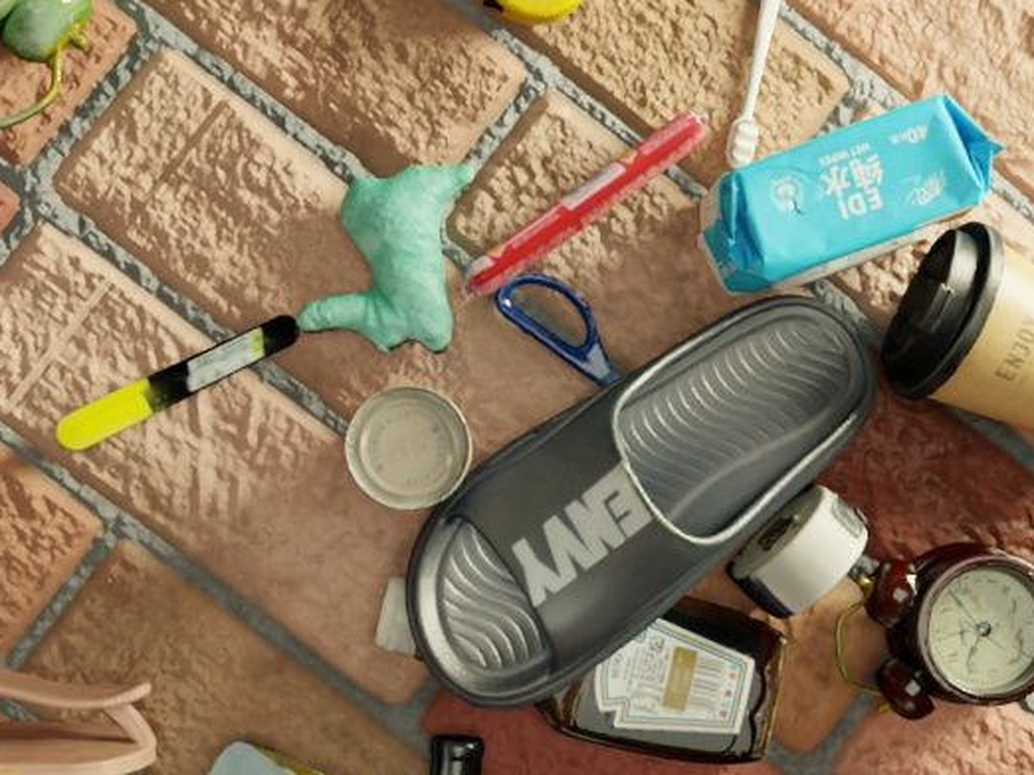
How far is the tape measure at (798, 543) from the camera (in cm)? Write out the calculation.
Edges: (751, 600), (853, 506)
Real span parallel to the image plane ~ 6.7 cm
Span in the image = sqrt((853 - 751)**2 + (600 - 506)**2) = 139 px
Focal length ~ 1820 px
Depth = focal length * real span / span in the image = 1820 * 6.7 / 139 = 87.7 cm
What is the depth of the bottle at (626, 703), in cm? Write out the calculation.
Edges: (374, 638), (778, 695)
Real span parallel to the image plane ~ 19.7 cm
Span in the image = sqrt((778 - 374)**2 + (695 - 638)**2) = 408 px
Depth = focal length * real span / span in the image = 1820 * 19.7 / 408 = 87.9 cm
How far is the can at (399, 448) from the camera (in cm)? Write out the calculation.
Edges: (343, 448), (472, 448)
Real span parallel to the image plane ~ 5.8 cm
Span in the image = 472 - 343 = 129 px
Depth = focal length * real span / span in the image = 1820 * 5.8 / 129 = 81.8 cm
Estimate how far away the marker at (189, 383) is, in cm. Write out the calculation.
Edges: (58, 442), (297, 322)
Real span parallel to the image plane ~ 12.7 cm
Span in the image = sqrt((297 - 58)**2 + (442 - 322)**2) = 267 px
Depth = focal length * real span / span in the image = 1820 * 12.7 / 267 = 86.6 cm
